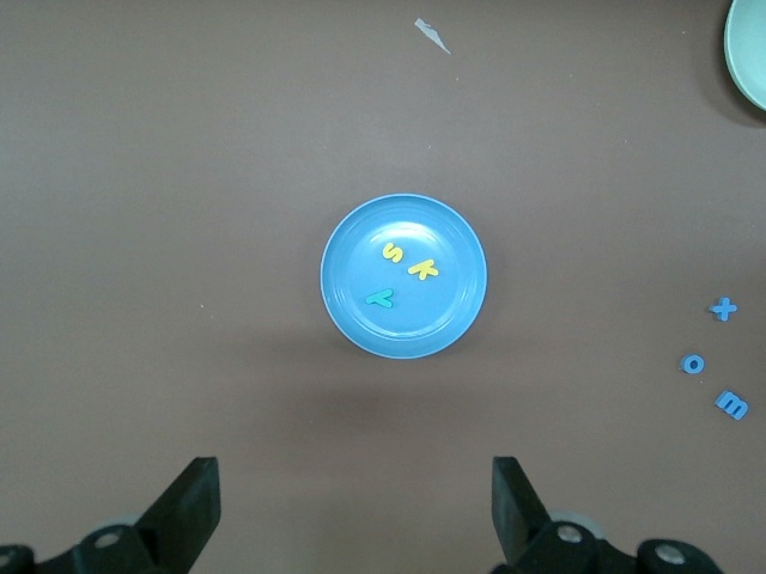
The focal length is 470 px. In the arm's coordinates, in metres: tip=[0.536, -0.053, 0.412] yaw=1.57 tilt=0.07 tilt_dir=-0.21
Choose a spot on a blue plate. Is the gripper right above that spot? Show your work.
Blue plate: at (402, 275)
Going straight down, the gripper lands at: (383, 290)
Gap right in the picture ~ 0.023 m
Gap up in the picture ~ 0.018 m
Picture right, in the arm's axes = (cos(yaw), sin(yaw)) = (cos(1.57), sin(1.57)) = (0.001, 1.000)
Picture up, in the arm's axes = (-sin(yaw), cos(yaw)) = (-1.000, 0.001)
Move = gap right * picture right + gap up * picture up = 0.023 * (0.001, 1.000) + 0.018 * (-1.000, 0.001) = (-0.018, 0.023) m
New position = tip + move = (0.536, -0.053) + (-0.018, 0.023) = (0.518, -0.030) m
Length of the move = sqrt((-0.018)**2 + 0.023**2) = 0.029 m
Lined up (within 0.02 m)? 0.029 >= 0.02, so no
